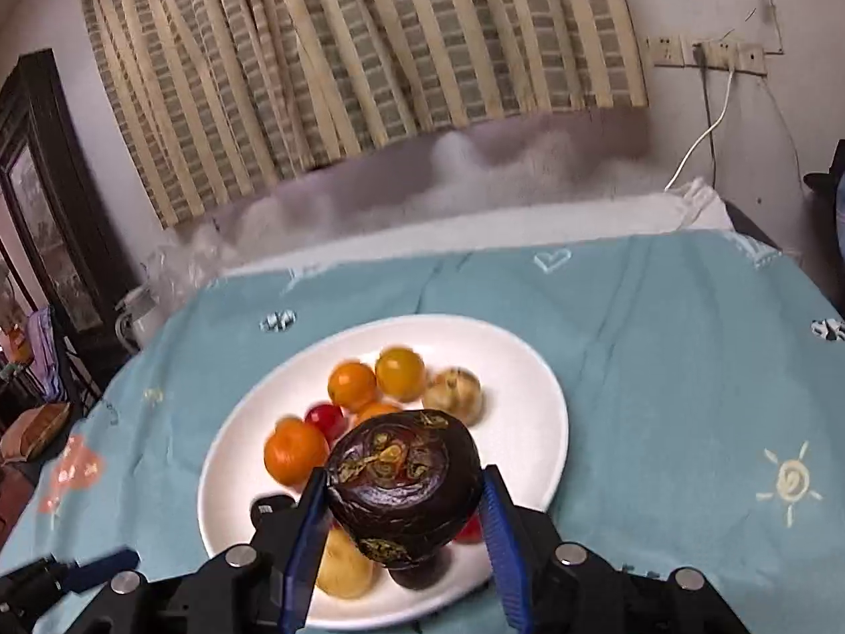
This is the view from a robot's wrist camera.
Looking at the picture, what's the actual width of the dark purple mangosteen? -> 1.8 in
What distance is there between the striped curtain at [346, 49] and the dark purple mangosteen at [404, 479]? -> 36.8 in
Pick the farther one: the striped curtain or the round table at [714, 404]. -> the striped curtain
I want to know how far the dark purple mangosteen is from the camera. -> 4.1 in
